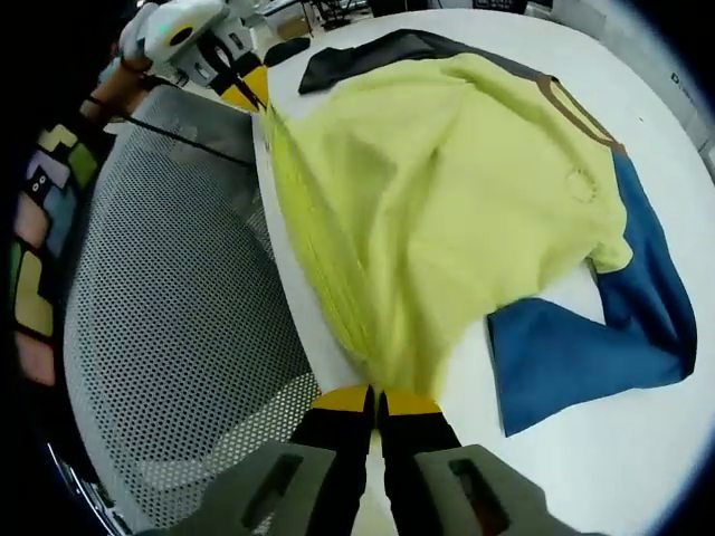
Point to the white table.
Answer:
[626, 447]

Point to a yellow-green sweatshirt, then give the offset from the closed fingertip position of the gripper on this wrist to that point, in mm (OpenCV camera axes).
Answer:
(447, 190), offset (42, -118, 23)

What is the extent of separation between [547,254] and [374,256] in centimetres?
11.9

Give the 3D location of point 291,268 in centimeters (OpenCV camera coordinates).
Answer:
(-5.9, -0.8, 16.8)

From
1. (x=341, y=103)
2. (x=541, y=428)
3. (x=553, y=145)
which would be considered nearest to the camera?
(x=541, y=428)

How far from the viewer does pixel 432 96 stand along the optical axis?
171mm

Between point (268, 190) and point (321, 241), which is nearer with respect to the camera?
point (321, 241)

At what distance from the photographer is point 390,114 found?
175 millimetres

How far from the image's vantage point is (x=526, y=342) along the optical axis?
0.121m

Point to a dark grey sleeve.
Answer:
[380,50]

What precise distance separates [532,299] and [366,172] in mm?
145

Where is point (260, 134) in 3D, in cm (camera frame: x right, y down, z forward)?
(-13.1, -17.2, 21.8)

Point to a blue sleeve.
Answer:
(626, 335)

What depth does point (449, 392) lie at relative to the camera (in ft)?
0.419

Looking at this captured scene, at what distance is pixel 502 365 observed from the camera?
0.403 ft

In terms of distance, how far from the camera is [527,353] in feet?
0.393

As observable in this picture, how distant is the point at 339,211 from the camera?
0.158 m

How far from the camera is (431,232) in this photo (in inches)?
5.71

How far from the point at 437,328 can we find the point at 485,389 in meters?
0.052

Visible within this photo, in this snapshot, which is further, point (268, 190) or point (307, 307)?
point (268, 190)
